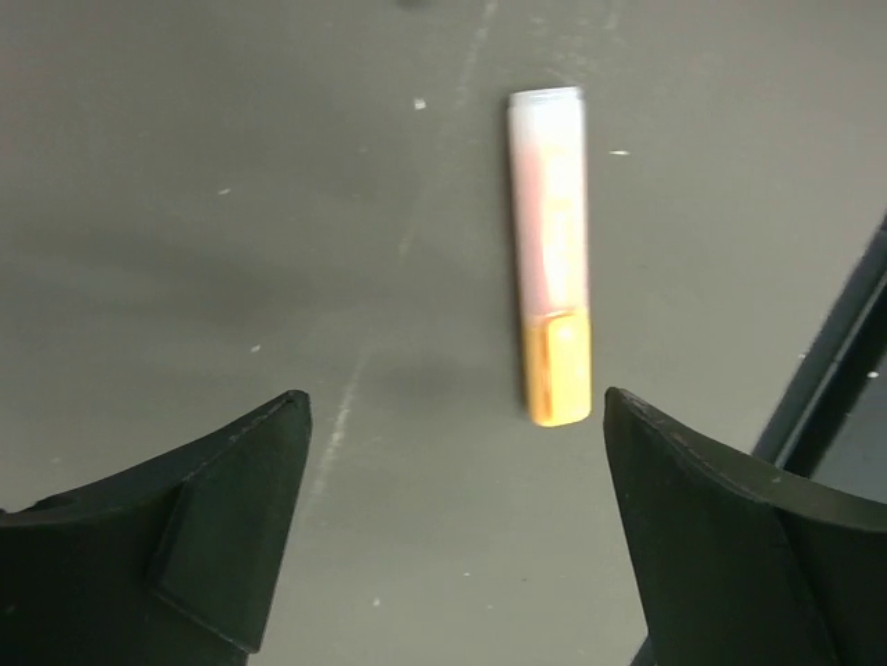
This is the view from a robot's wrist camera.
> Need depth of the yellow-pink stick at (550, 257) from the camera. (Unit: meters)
Roughly 0.18 meters.
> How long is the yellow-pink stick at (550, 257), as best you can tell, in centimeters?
Roughly 12 centimeters.
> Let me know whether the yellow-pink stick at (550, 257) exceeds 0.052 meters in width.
Nope.
